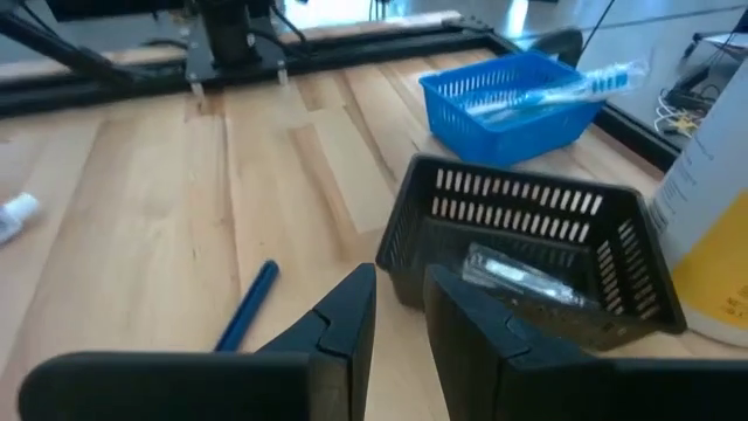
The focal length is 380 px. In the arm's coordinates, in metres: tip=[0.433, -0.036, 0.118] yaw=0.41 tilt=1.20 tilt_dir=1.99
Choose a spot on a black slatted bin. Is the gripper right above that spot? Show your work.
Black slatted bin: at (567, 223)
Going straight down, the gripper lands: below the picture
Error right in the picture: about 0.131 m
Error up in the picture: about 0.134 m
Picture right, in the arm's axes = (cos(yaw), sin(yaw)) = (cos(0.41), sin(0.41)) = (0.917, 0.399)
Picture up, in the arm's axes = (-sin(yaw), cos(yaw)) = (-0.399, 0.917)
Move = error right * picture right + error up * picture up = 0.131 * (0.917, 0.399) + 0.134 * (-0.399, 0.917) = (0.067, 0.175) m
Goal = tip + move = (0.433, -0.036) + (0.067, 0.175) = (0.500, 0.139) m
Length of the move = sqrt(0.067^2 + 0.175^2) = 0.187 m
Lined up (within 0.02 m)? 0.187 >= 0.02, so no
